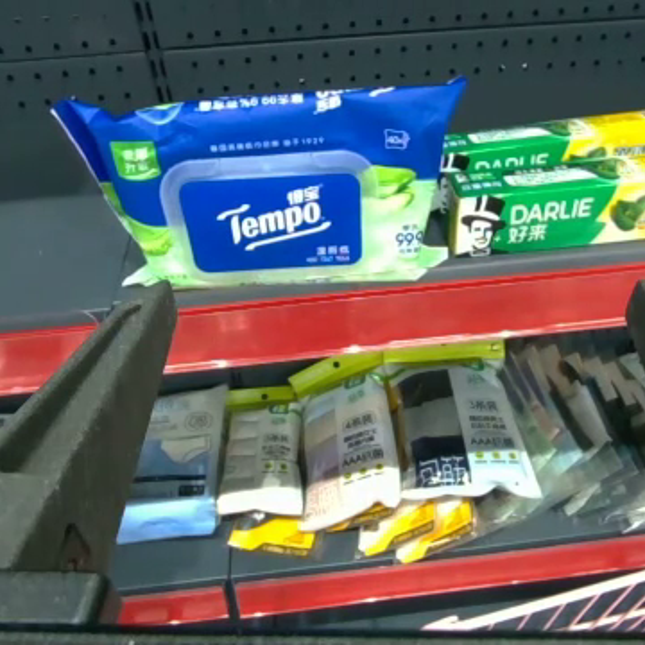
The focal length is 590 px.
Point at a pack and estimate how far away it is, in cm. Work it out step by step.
Pixel: (269, 189)
Endpoints: (107, 197), (437, 179)
Size in pixels = √((437 − 107)² + (197 − 179)²) = 330 px
True size ≈ 18.8 cm
Distance from the camera = focal length × true size / size in pixels = 590 × 18.8 / 330 = 33.6 cm
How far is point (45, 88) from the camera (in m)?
0.535
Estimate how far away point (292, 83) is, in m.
0.568
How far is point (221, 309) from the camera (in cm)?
36.7
